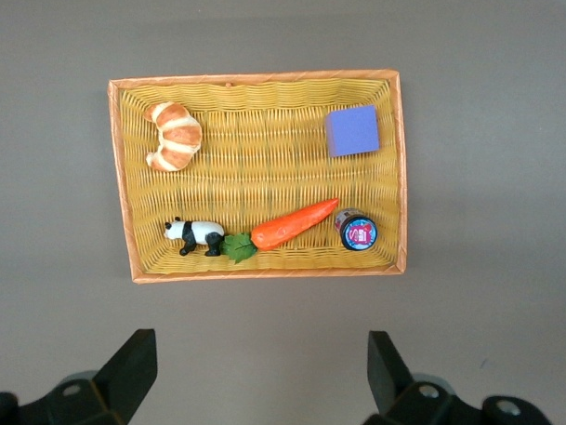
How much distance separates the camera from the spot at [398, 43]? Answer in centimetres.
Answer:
approx. 53.7cm
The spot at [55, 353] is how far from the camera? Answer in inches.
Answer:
approx. 23.2in
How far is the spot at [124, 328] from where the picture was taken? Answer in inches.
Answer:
approx. 23.0in
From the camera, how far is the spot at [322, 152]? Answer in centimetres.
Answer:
approx. 55.0cm
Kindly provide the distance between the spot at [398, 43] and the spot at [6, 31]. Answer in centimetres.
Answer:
approx. 58.1cm
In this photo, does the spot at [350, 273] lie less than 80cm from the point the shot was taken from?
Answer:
yep
